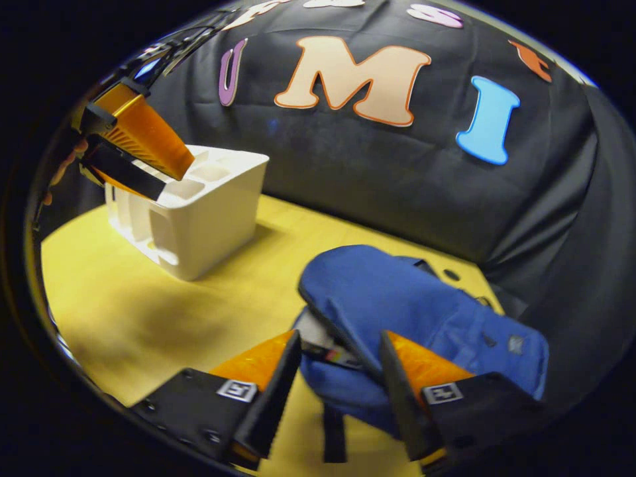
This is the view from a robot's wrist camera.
Point (481, 251) is it farther from camera than point (415, 392)?
A. No
B. Yes
B
Let me know the depth of point (387, 112).
A. 44 cm
B. 123 cm
C. 73 cm
D. 26 cm
A
What distance separates point (250, 216) from the camera?
A. 40 cm
B. 24 cm
A
What's the camera's distance to point (511, 301)?
A. 100 cm
B. 53 cm
C. 189 cm
B
Guess how far point (258, 140) is from the lens.
A. 111 cm
B. 59 cm
B
